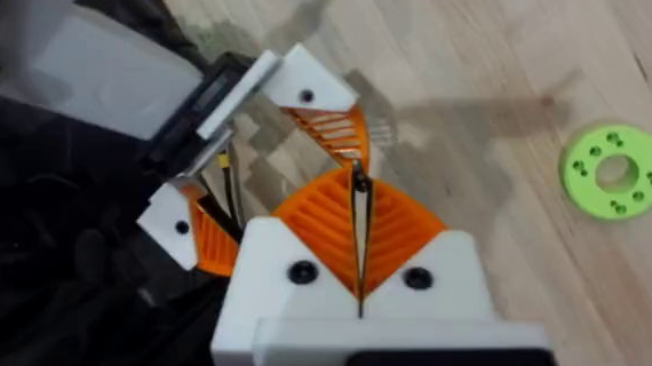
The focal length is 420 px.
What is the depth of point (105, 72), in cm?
21.8
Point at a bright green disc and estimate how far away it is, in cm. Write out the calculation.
Position in the image: (615, 200)
Opposite edges: (614, 125), (614, 219)
Span in pixels = 219 - 125 = 94 px
Real span ~ 8.8 cm
Distance from the camera = focal length * real span / span in pixels = 420 * 8.8 / 94 = 39.3 cm
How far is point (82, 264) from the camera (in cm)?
153.2
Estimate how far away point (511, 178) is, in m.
0.42
